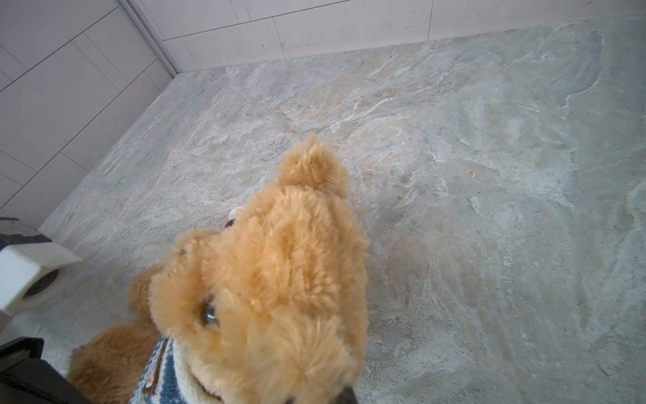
- camera-to-spot at pixel [352, 179] distance: 0.32 m
- range to the spot at pixel [157, 146]: 0.51 m
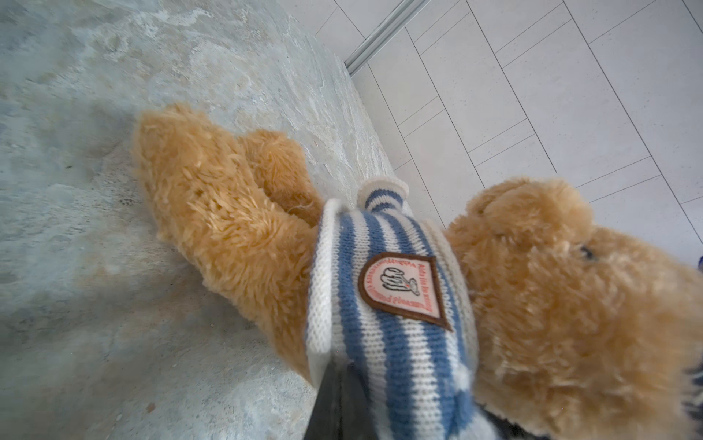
- camera-to-spot at pixel [180, 310] distance: 0.15 m
- range to the spot at pixel [290, 255]: 0.12 m
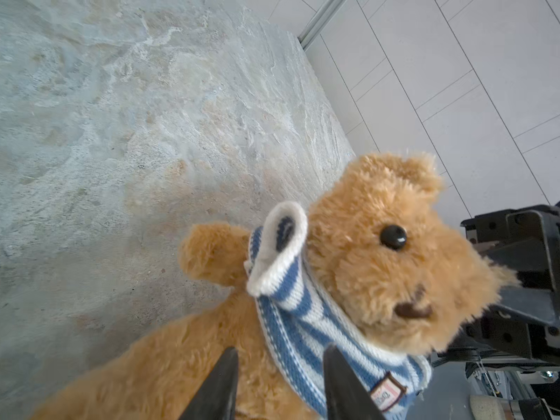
- camera-to-spot at pixel [165, 234] distance: 0.24 m
- range to the spot at pixel [354, 279]: 0.12 m
